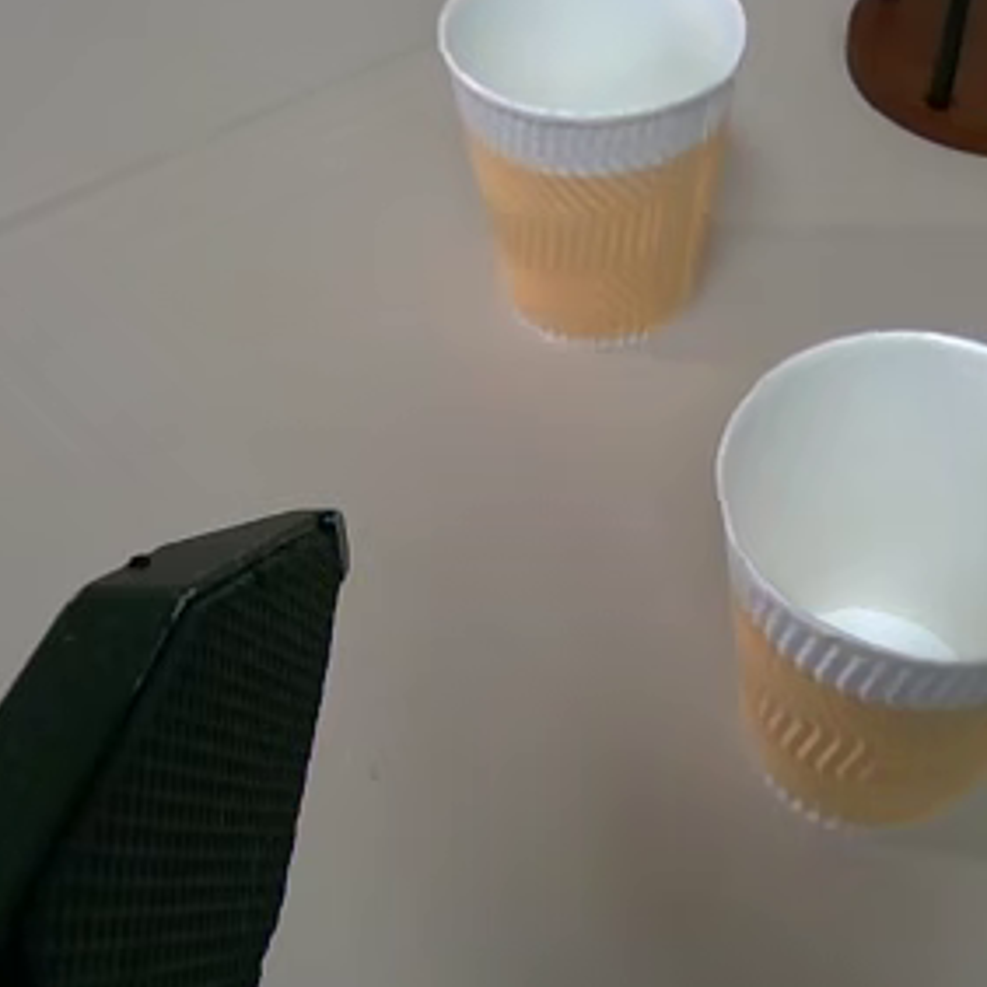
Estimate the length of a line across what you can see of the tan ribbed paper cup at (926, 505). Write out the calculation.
Actual size ≈ 8.6 cm
Edge pixels: (907, 333), (960, 792)
Size in pixels = √((960 - 907)² + (792 - 333)²) = 462 px
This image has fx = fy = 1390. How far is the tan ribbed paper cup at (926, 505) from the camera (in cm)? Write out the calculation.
Depth = focal length × actual size / size in pixels = 1390 × 8.6 / 462 = 25.9 cm
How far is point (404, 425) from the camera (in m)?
0.362
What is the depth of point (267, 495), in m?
0.347
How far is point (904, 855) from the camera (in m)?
0.289
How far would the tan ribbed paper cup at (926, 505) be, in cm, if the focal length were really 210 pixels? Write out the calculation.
Depth = focal length × actual size / size in pixels = 210 × 8.6 / 462 = 3.9 cm
